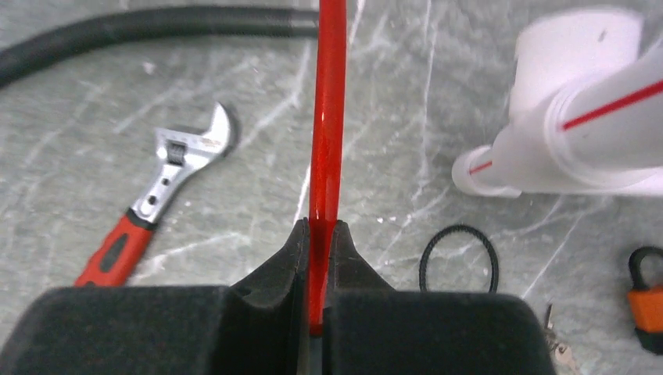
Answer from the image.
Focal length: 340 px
point <451, 112> depth estimate = 28.3 centimeters
the small orange padlock at <645, 308> z-depth = 24.2 centimeters
real distance the small orange padlock at <645, 308> to point <118, 41> = 49.0 centimeters
point <630, 141> z-depth = 7.5 centimeters
point <579, 154> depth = 9.2 centimeters
sensor-to-point <618, 131> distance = 7.6 centimeters
lens-to-point <118, 41> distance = 31.7 centimeters
lens-to-point <391, 236> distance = 28.4 centimeters
